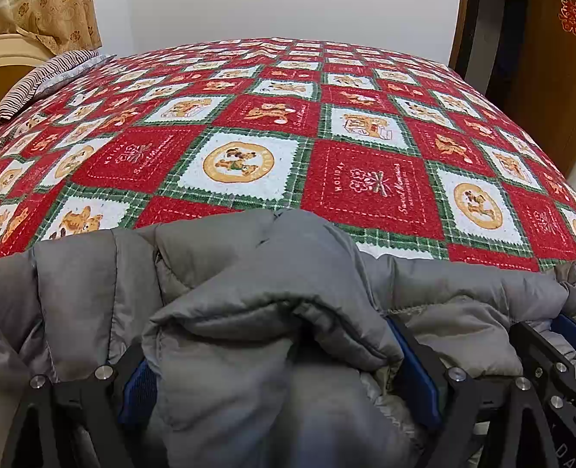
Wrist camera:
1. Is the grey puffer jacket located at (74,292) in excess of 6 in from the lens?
no
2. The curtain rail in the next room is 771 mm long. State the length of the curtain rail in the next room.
The curtain rail in the next room is 771 mm long.
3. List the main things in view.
Grey padded garment, red patterned quilt, striped cushion
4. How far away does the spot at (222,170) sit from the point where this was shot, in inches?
6.9
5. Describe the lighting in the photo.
Soft and fairly even
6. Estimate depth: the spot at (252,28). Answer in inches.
55.8
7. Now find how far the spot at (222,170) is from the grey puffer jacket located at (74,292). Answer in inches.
4.9
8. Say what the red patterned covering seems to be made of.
Quilted fabric
